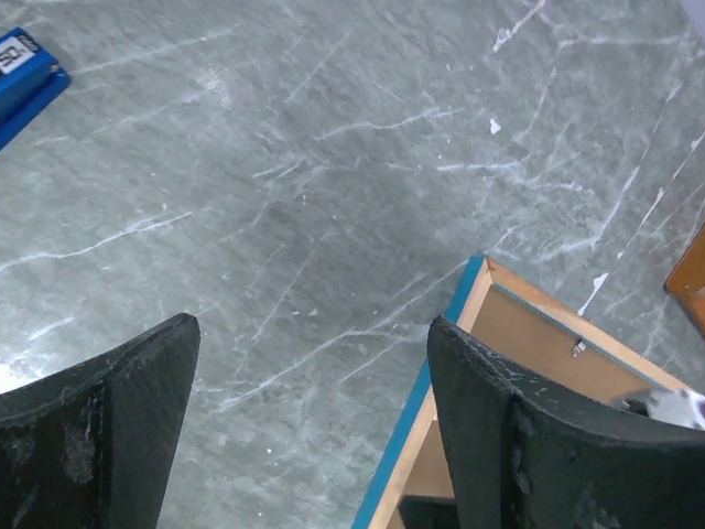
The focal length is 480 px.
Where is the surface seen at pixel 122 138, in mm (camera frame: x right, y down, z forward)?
(-149, -82, 300)

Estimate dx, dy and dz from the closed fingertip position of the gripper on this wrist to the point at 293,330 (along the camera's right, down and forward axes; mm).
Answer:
(-30, 29, 192)

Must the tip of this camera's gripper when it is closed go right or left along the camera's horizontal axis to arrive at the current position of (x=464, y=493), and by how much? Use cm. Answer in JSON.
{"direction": "right", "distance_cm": 3.9}

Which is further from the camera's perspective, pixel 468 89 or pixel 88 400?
pixel 468 89

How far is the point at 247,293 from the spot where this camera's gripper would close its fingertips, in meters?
0.190

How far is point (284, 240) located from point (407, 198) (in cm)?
10.5

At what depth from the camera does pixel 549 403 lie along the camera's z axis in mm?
81

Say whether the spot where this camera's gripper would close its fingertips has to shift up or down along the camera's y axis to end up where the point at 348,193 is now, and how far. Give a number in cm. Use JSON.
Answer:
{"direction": "up", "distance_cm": 7.2}

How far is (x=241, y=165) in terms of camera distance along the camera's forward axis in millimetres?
329

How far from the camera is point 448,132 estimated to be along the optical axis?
0.393 m

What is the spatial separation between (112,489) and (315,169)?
0.285 m

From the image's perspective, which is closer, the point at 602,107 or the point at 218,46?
the point at 218,46

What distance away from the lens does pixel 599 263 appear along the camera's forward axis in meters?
0.454

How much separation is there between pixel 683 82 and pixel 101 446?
2.002 ft

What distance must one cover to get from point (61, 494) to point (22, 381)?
0.852 ft

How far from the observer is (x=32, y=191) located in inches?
11.02

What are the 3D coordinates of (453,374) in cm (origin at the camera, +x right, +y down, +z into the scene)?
(2.5, 2.7, 11.8)

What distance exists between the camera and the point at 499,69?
0.413 metres

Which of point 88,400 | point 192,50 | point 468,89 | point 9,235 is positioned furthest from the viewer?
point 468,89

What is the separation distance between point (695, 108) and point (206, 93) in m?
0.496

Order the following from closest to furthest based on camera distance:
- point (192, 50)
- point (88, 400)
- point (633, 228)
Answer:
point (88, 400) → point (192, 50) → point (633, 228)

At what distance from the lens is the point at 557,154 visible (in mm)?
436

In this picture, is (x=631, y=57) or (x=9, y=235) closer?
(x=9, y=235)

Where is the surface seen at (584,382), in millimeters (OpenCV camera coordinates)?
(208, 106, 433)

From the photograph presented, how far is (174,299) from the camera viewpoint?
31.0 centimetres

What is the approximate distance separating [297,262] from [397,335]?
3.84 inches

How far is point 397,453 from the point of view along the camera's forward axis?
0.357 meters
